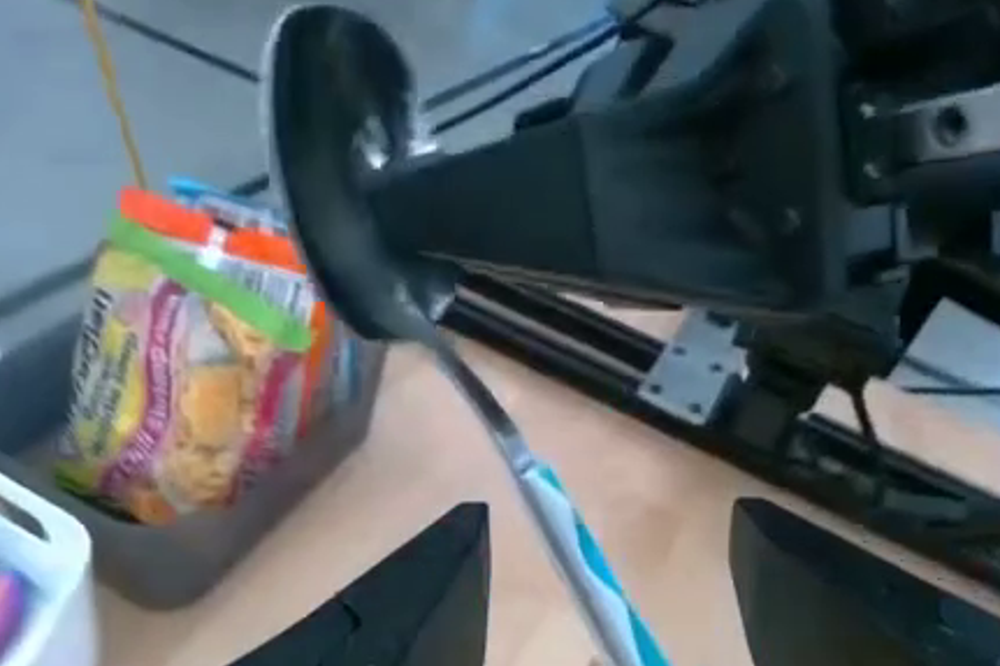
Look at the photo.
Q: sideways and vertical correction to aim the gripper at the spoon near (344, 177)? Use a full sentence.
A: Aligning the claw with the spoon near (344, 177) in the tool frame takes 0.045 m to the left and 0.045 m up.
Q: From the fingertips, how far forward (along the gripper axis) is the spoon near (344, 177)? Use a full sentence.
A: The remaining forward travel before the fingers are even with the spoon near (344, 177) is 0.047 m.
